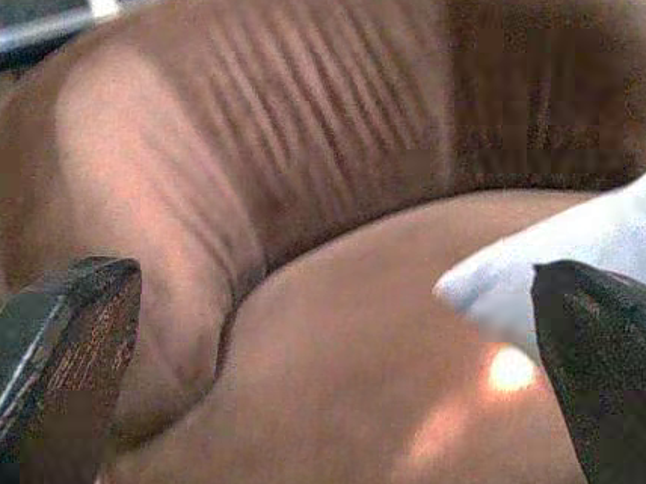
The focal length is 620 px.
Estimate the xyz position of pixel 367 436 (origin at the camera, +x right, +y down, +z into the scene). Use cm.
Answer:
(3.3, 14.5, 46.8)

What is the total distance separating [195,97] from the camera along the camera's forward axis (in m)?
0.716

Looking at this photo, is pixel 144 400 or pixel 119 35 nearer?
pixel 144 400

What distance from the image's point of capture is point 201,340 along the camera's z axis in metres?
0.580

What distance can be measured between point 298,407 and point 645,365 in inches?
18.07

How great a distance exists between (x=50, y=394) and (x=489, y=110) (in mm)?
820

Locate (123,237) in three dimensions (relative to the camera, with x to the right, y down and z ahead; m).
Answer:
(-0.173, -0.004, 0.528)

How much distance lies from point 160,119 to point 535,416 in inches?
18.57

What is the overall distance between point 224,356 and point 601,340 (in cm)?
57.3

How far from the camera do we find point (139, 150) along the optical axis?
61.9 cm

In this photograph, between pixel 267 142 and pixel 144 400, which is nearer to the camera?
pixel 144 400

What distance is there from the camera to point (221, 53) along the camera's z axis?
746mm

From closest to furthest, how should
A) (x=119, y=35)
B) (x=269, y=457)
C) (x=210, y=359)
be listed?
(x=269, y=457), (x=210, y=359), (x=119, y=35)

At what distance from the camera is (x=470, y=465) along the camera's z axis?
0.435 metres

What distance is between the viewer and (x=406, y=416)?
472 millimetres

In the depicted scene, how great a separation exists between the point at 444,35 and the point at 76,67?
471mm

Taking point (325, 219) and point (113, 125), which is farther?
point (325, 219)

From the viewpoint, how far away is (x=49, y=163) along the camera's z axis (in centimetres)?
52.8

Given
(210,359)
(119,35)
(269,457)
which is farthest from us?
(119,35)

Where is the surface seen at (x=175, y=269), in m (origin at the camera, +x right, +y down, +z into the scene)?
(-0.138, 0.026, 0.577)

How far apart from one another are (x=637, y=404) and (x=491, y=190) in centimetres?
81.5

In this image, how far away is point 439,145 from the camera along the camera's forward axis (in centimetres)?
84.0

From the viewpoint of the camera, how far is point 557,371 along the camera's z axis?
0.099m
